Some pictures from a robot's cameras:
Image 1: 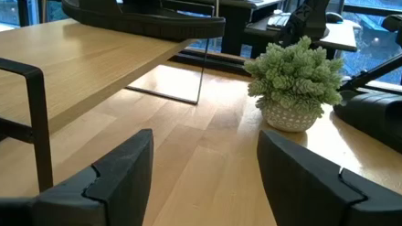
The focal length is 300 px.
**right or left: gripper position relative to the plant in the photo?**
left

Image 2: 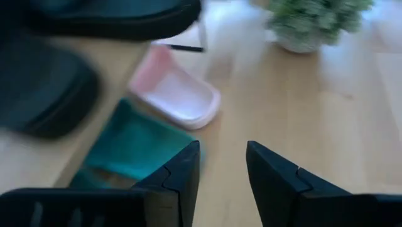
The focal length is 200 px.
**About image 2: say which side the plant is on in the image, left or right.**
right

